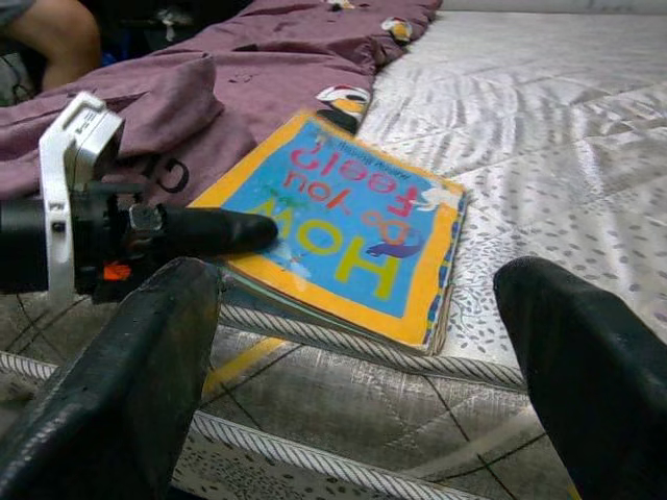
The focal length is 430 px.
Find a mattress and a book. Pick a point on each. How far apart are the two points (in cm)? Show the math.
Mattress: at (538, 109), depth ≈ 54.9 cm
Book: at (360, 259), depth ≈ 28.2 cm
Offset across the image ≈ 31.0 cm
Depth offset = 54.9 - 28.2 = 26.7 cm
Distance = √(offset across the image² + depth offset²) = √(31.0² + 26.7²) = 40.9 cm
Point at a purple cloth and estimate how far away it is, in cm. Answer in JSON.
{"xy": [198, 101], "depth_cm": 31.2}
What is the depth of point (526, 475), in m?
0.211
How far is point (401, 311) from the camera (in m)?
0.249
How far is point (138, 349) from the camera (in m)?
0.062
